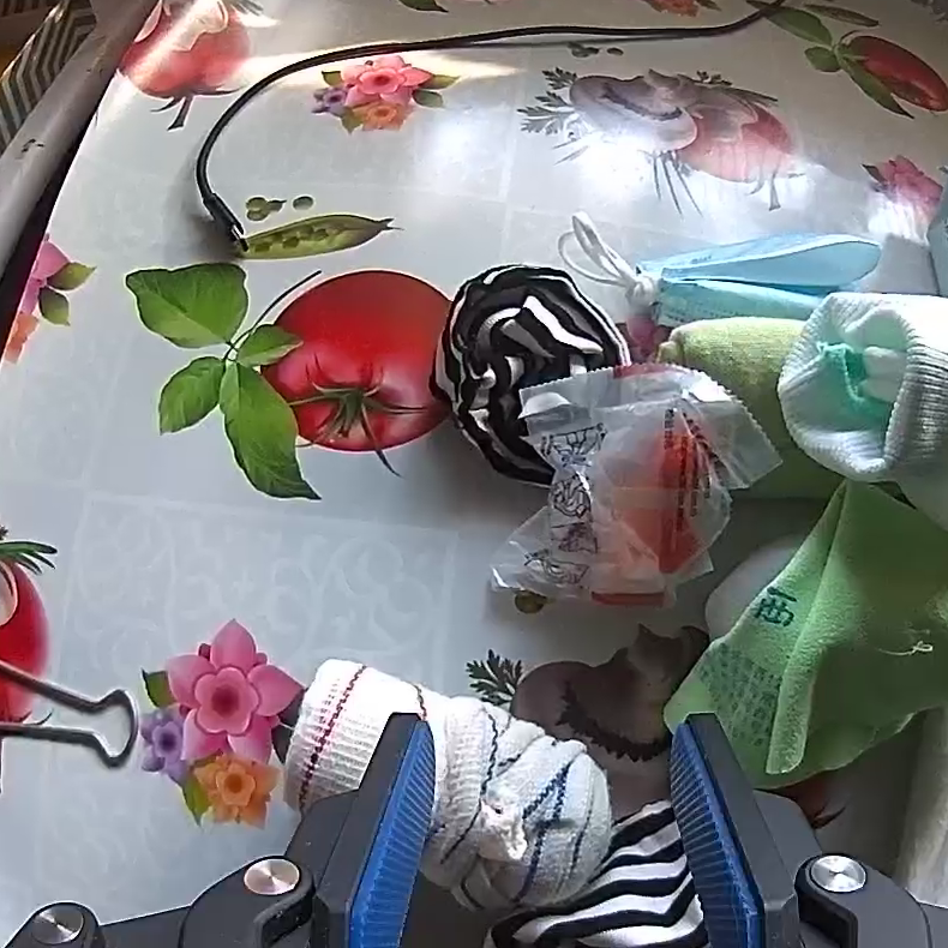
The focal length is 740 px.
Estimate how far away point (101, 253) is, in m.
0.221
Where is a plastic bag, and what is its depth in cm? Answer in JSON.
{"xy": [647, 449], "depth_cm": 18.3}
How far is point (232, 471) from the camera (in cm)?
21.2
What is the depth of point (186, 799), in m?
0.185
